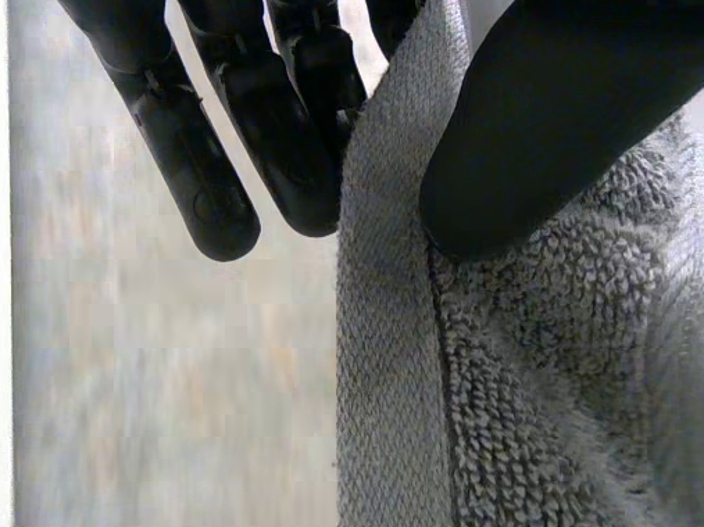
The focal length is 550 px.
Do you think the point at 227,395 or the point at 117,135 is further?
the point at 117,135

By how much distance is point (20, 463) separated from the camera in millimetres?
544

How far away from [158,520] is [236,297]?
0.222m

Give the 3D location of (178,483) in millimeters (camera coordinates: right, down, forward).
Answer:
(-165, 210, 536)

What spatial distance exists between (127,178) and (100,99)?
0.118 metres

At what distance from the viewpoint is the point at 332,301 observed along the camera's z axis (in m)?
0.587

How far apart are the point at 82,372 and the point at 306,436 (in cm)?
23.6

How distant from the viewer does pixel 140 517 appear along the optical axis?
20.76 inches

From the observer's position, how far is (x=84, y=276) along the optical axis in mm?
600

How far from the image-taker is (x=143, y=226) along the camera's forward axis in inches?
24.26

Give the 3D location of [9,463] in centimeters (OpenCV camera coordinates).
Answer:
(-31.6, 18.5, 52.4)

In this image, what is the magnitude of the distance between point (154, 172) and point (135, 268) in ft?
0.380

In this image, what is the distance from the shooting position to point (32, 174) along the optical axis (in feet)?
2.092

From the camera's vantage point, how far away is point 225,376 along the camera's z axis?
1.854 feet

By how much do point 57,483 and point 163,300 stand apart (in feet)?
0.640

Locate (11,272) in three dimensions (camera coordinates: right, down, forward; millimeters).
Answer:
(-363, 9, 599)

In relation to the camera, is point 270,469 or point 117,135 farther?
point 117,135

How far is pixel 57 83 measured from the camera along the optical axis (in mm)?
677

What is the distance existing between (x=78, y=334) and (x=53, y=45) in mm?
381

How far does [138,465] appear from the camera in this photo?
0.542 meters
